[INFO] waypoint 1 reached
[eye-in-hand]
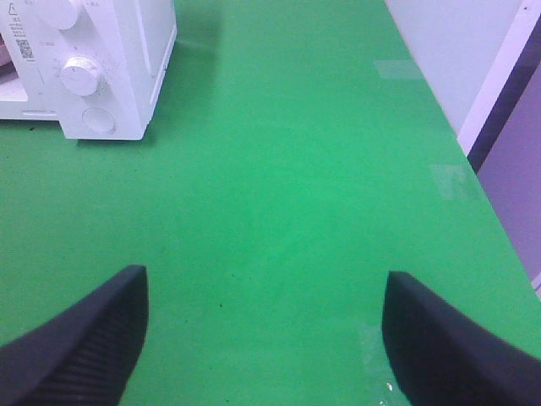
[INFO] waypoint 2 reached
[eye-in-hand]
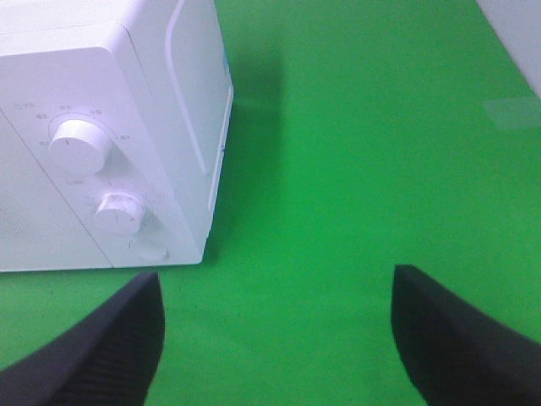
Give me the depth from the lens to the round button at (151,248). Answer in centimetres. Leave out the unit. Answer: 40.0
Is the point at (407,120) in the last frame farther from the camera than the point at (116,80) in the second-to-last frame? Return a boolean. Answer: True
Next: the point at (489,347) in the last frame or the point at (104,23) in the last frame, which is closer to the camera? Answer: point at (489,347) in the last frame
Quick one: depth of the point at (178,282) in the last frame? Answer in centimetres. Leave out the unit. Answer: 42.4
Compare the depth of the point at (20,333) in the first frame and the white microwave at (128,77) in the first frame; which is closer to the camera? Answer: point at (20,333) in the first frame
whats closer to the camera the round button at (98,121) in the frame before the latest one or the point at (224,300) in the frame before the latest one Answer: point at (224,300) in the frame before the latest one
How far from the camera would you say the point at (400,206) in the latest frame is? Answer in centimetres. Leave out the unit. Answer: 46.7
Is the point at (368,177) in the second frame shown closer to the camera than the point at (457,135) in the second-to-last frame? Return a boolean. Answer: True
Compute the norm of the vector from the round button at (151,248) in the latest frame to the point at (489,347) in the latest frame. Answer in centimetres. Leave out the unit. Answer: 35.8
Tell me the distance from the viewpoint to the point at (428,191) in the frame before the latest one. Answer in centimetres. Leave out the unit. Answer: 49.9
